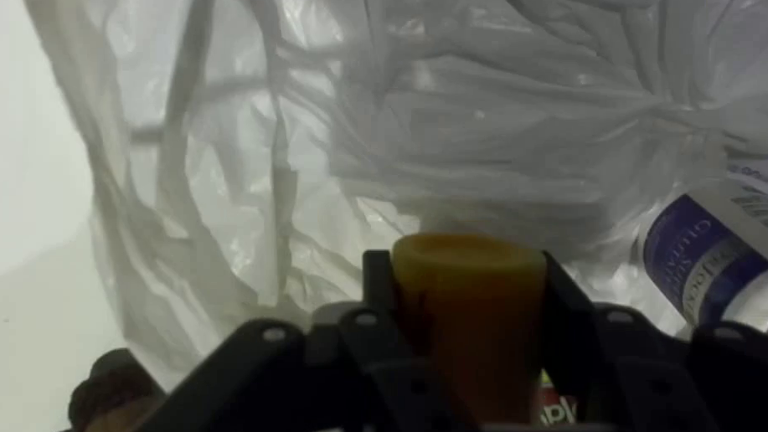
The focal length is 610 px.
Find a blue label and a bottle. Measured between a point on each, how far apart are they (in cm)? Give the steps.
Blue label: pixel (699, 261), depth ~ 18.6 cm
Bottle: pixel (740, 263), depth ~ 17.5 cm
Difference across the image ~ 0.5 cm
Depth difference = 18.6 - 17.5 = 1.1 cm
Distance = sqrt(difference across the image**2 + depth difference**2) = sqrt(0.5**2 + 1.1**2) = 1.2 cm
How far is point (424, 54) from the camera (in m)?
0.20
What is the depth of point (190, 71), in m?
0.17
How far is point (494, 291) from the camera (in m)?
0.14
